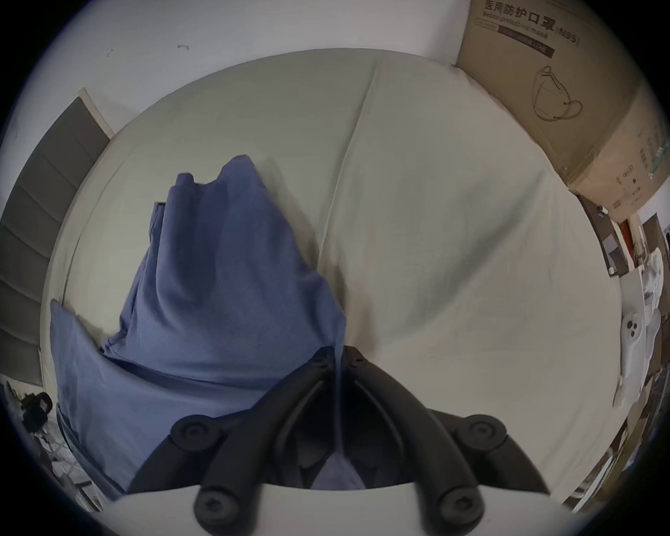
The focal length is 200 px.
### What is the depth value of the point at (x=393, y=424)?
I'd say 5.1 centimetres.

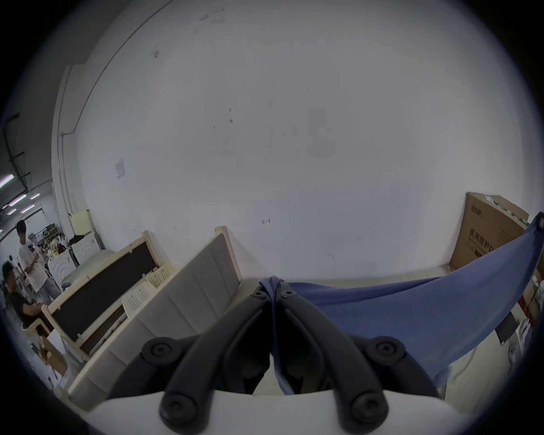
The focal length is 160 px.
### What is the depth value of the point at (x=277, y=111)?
I'd say 63.0 centimetres.

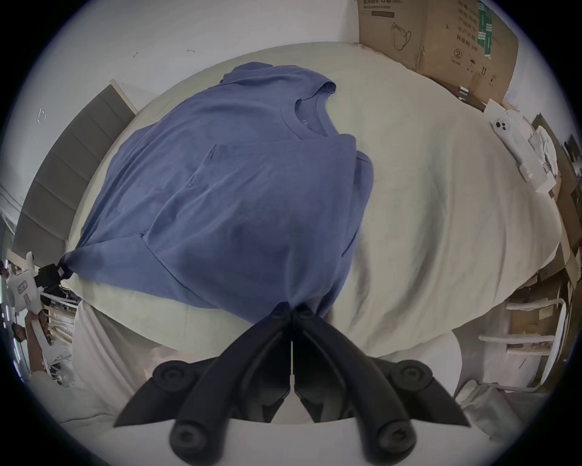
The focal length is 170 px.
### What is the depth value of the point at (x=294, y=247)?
I'd say 12.4 centimetres.

